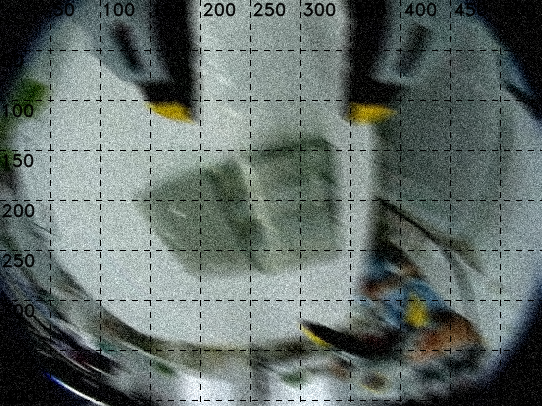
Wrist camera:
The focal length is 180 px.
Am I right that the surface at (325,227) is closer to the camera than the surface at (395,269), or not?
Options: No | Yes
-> Yes
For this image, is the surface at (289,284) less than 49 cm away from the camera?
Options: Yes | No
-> Yes
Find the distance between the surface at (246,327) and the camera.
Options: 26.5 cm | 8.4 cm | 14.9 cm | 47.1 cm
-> 47.1 cm
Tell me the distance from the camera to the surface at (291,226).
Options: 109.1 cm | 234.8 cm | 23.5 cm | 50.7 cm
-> 23.5 cm
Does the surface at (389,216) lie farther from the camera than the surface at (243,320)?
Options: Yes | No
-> No
